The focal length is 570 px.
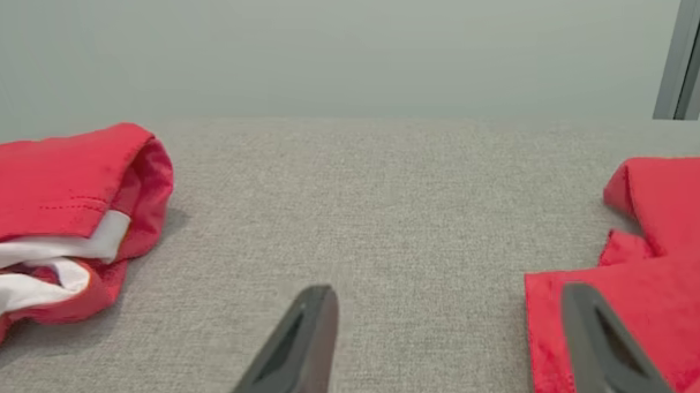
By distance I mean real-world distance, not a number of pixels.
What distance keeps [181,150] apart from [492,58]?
0.414m

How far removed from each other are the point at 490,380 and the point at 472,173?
6.32 inches

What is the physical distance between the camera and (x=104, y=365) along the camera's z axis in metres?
0.229

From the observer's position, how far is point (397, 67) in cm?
69.6

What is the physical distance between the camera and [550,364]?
17.8cm

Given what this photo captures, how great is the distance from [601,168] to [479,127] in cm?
10.9

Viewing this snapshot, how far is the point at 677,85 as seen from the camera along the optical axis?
0.664 metres

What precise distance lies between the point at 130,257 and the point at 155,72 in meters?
0.499

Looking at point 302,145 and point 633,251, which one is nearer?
point 633,251

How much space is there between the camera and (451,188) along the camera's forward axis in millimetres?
318

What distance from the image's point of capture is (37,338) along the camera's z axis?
0.812ft

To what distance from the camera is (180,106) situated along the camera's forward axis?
75.5 centimetres

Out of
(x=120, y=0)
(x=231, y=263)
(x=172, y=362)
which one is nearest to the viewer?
(x=172, y=362)

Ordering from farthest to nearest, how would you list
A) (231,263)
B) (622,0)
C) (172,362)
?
(622,0), (231,263), (172,362)

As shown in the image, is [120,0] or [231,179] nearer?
[231,179]

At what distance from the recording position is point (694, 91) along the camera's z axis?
0.667m

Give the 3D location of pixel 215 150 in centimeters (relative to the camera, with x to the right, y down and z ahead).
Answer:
(-8.4, -2.9, 39.3)

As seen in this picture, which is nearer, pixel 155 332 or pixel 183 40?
pixel 155 332

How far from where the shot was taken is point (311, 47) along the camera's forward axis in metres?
0.700

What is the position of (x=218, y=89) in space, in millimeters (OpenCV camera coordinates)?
(-152, -127, 739)

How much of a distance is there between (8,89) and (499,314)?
2.428 ft

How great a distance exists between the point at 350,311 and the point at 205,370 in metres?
0.059

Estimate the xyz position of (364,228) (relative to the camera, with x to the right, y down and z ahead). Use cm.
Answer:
(0.8, 1.6, 28.7)
